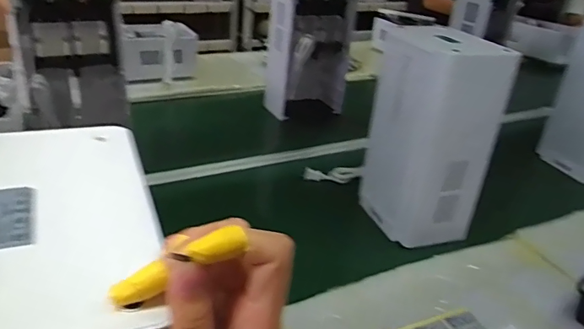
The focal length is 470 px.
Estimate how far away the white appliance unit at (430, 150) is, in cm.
84.9
